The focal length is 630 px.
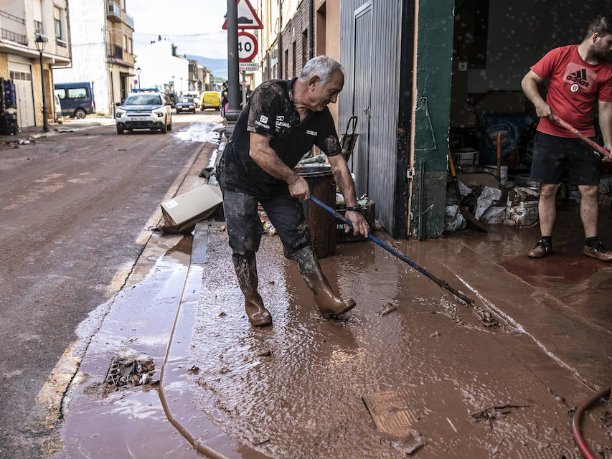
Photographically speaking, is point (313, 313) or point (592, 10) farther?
point (592, 10)

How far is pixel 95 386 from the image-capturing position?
11.3ft

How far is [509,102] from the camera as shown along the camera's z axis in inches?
389

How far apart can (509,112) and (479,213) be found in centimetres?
298

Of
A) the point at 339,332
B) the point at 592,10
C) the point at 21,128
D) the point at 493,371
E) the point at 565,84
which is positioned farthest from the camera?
the point at 21,128

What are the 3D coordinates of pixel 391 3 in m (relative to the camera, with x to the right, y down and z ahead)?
(0.86, -2.28, 6.51)

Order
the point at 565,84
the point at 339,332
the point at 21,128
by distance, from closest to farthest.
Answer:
the point at 339,332, the point at 565,84, the point at 21,128

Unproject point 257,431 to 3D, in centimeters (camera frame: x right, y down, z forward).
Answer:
(-22, 92, 283)

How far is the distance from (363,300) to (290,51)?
1464 centimetres

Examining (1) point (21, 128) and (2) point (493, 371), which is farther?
(1) point (21, 128)

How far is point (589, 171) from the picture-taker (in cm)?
542

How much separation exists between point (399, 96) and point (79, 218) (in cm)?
457

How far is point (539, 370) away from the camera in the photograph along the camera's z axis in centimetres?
339

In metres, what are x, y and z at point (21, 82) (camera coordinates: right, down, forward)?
(-14.65, -7.52, 32.39)

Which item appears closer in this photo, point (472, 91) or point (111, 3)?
point (472, 91)

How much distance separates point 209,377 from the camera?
11.1 feet

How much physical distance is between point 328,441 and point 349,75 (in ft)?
23.0

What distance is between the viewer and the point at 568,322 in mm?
4077

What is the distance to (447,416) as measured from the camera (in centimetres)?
293

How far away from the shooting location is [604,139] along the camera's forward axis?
5.30 meters

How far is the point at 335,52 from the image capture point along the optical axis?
10.5 m

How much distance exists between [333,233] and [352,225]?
184 centimetres

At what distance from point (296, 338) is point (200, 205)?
151 inches
